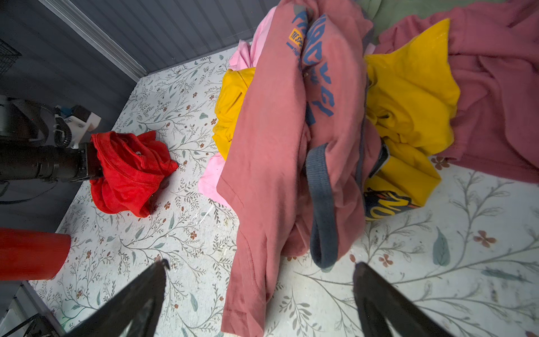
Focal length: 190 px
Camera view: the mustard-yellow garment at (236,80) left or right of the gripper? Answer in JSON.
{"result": "left"}

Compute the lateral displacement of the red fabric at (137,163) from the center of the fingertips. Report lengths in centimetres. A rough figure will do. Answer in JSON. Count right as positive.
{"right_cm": -24}

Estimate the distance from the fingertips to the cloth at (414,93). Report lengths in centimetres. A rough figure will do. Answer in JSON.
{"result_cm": 22}

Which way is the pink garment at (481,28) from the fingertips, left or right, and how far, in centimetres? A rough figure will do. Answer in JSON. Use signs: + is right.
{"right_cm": 22}

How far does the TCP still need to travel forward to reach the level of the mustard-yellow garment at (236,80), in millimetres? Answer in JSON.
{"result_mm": 282}

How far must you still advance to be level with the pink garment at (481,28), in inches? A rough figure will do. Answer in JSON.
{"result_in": 6}

